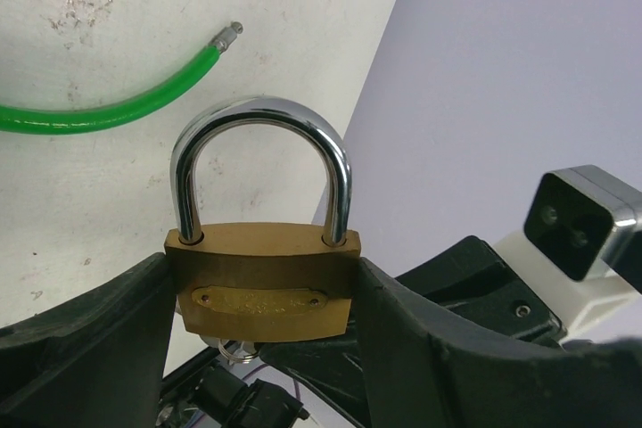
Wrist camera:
Verify: width of the brass padlock > 0.08 m?
Answer: no
Tell me how far into the scene the silver shackle sits, measured from the camera. (in m) Reply in plain English.
Answer: 0.109 m.
Distance of the brass padlock from the lens, in m? Reply in plain English.
Answer: I'd estimate 0.127 m.
